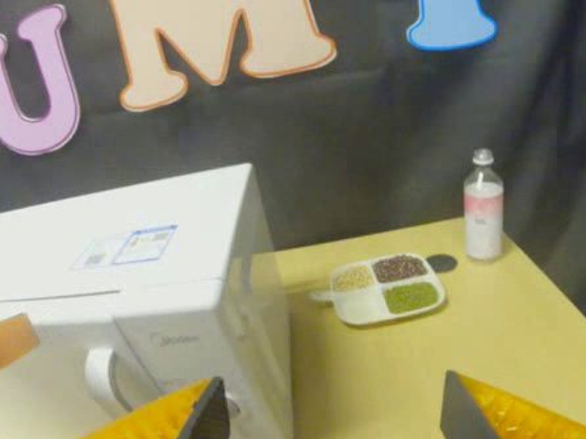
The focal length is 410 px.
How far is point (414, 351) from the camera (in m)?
0.48
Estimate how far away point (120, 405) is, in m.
0.24
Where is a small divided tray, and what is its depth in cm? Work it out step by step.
Location: (386, 287)
Endpoints: (322, 301), (438, 278)
Span in the image = sqrt((438 - 322)^2 + (301 - 278)^2) = 118 px
Real span ≈ 17.8 cm
Depth = focal length * real span / span in the image = 410 * 17.8 / 118 = 61.8 cm
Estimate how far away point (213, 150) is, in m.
0.68
